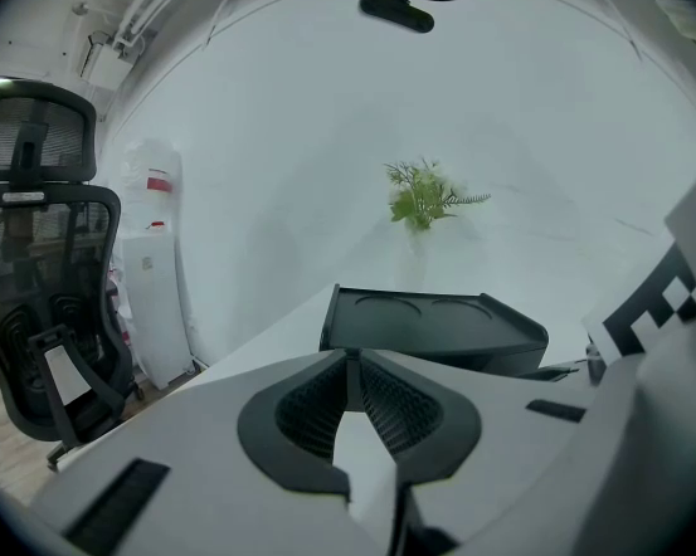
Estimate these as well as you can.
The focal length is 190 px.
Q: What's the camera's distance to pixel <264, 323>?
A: 66.2 cm from the camera.
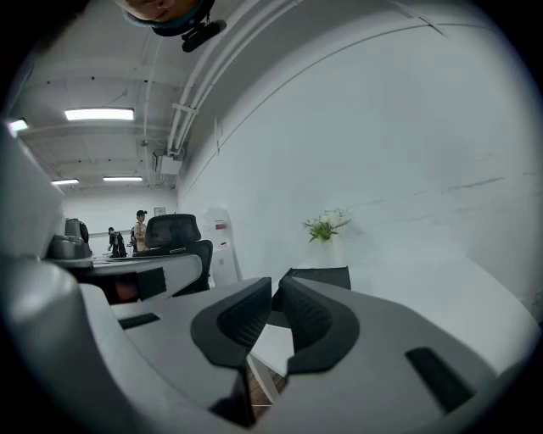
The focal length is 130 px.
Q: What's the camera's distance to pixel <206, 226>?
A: 122.6 cm from the camera.
